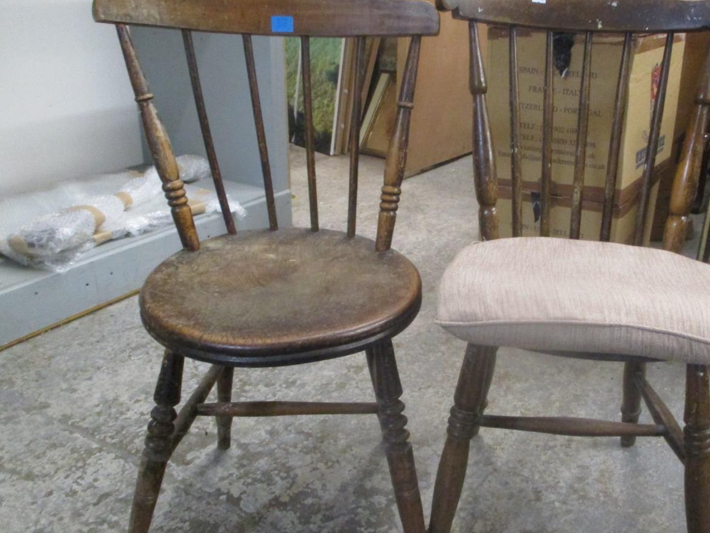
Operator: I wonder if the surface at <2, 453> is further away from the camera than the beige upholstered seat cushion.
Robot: Yep.
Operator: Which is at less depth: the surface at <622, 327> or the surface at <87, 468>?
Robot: The surface at <622, 327>.
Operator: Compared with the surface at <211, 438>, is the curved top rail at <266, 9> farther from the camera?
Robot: Nope.
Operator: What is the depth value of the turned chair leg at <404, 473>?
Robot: 1.24 metres.
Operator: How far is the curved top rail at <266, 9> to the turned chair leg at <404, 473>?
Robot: 0.64 metres.
